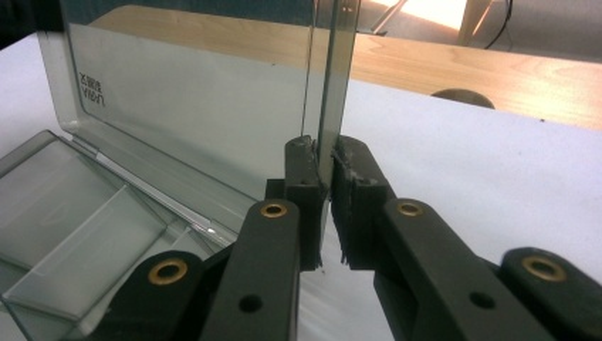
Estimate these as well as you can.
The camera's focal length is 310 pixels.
How much farther from the camera is pixel (68, 176) than pixel (348, 273)? Round it. Tell me briefly. Answer: Along the optical axis, pixel (68, 176) is offset behind pixel (348, 273) by 1in.
how much behind pixel (304, 316) is pixel (144, 223)
Round it. Tell me briefly. Answer: Seen from the camera, pixel (144, 223) lies further off than pixel (304, 316) by about 1in.
Estimate the camera's range to pixel (98, 299). Round it. Tell me briefly. Answer: The z-distance from the camera to pixel (98, 299) is 6in.
Could you check if pixel (554, 43) is closer to the camera than 120in? Answer: yes
